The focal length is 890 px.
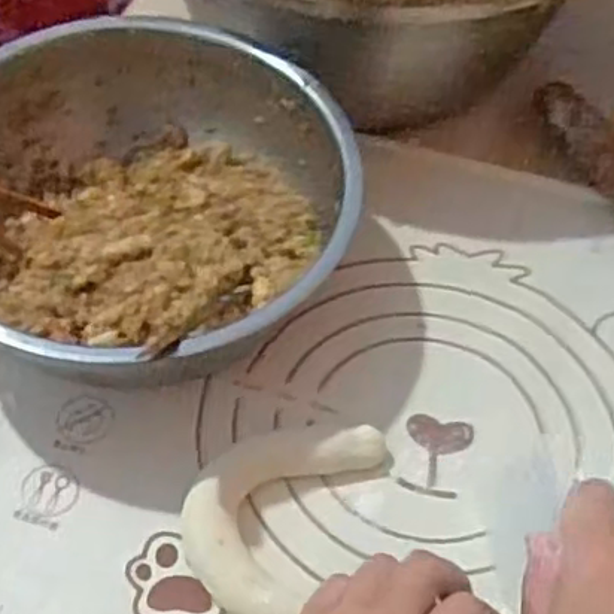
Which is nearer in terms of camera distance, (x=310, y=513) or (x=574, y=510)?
(x=574, y=510)

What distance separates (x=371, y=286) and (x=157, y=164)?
153mm

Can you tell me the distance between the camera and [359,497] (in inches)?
17.20

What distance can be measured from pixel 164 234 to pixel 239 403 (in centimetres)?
10.2

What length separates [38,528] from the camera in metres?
0.415

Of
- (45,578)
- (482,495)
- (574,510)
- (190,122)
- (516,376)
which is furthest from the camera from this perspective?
(190,122)

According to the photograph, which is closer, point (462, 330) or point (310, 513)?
point (310, 513)

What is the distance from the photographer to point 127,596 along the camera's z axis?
0.397 metres

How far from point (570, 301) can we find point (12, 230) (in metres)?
0.320

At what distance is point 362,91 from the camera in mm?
583

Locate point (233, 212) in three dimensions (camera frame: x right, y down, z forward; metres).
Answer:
(-0.043, -0.053, 0.523)

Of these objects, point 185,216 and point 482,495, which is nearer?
point 482,495

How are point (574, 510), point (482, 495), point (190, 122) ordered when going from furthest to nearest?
point (190, 122)
point (482, 495)
point (574, 510)

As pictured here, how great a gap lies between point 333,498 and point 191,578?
8.2 cm

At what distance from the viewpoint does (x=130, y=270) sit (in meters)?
0.468

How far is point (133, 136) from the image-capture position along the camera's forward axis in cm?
56.3

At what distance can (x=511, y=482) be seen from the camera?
17.73 inches

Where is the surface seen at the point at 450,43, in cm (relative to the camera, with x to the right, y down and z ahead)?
(8.5, -15.7, 58.4)

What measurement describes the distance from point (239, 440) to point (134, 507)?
65 mm

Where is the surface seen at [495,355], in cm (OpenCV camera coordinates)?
(10.2, 2.8, 49.7)

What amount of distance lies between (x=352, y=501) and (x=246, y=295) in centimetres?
12.5

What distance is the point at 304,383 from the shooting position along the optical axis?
47.9cm

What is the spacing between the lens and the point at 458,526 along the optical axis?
43.4 centimetres
